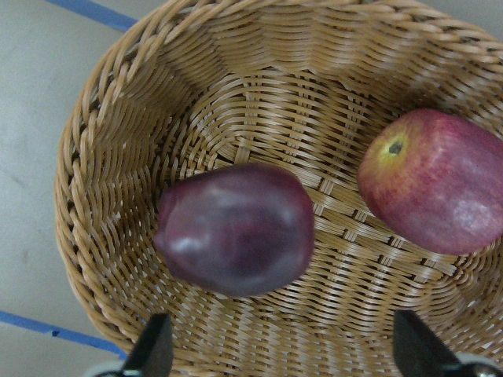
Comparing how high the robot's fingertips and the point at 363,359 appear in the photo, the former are higher.
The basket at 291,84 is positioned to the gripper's right.
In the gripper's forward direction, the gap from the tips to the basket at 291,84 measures 3.3 in.
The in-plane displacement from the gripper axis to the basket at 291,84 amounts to 0.5 in right and 4.5 in up.
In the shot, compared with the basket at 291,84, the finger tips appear lower.
